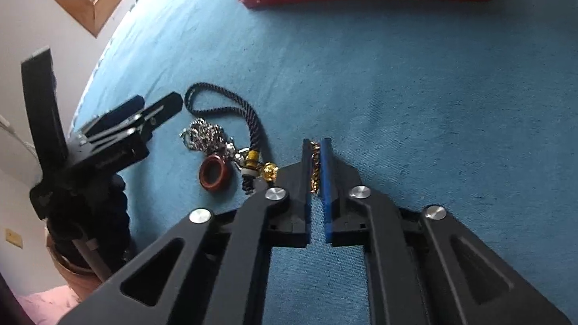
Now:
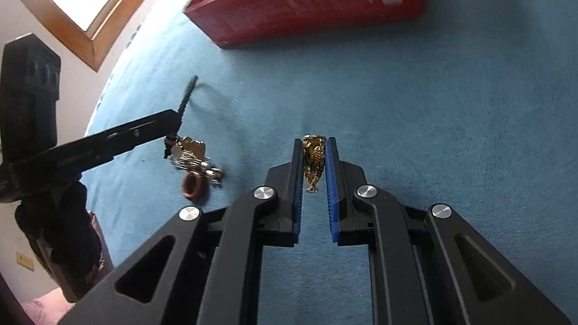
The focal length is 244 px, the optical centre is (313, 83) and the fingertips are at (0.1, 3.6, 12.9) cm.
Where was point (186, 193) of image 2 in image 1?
[204, 182]
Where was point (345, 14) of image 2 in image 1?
out of view
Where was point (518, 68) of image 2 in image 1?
out of view
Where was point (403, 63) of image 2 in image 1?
[481, 46]
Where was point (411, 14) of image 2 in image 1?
out of view
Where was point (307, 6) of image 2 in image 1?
out of view
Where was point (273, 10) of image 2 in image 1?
out of view
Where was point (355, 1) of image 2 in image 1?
out of view
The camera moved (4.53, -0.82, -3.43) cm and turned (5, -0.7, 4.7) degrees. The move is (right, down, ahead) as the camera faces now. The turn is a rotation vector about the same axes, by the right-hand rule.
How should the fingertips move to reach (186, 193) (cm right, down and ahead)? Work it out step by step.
In image 1: (204, 182)
Lens distortion: too large to triangulate
Depth ~ 18.3 cm
Right of the camera ~ -11.5 cm
Down from the camera ~ 10.0 cm
Offset = (right, down, depth) - fingertips = (-11.5, 10.0, 18.3) - (0.1, 3.6, 12.9) = (-11.6, 6.4, 5.4) cm
Would the fingertips close on that exact spot? no
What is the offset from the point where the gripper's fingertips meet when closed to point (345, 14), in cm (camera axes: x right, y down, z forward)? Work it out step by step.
In image 1: out of view, so can't triangulate
Depth ~ 19.5 cm
Right of the camera ~ 2.6 cm
Down from the camera ~ -5.7 cm
Offset = (right, down, depth) - fingertips = (2.6, -5.7, 19.5) - (0.1, 3.6, 12.9) = (2.5, -9.3, 6.6) cm
Would the fingertips close on that exact spot? no
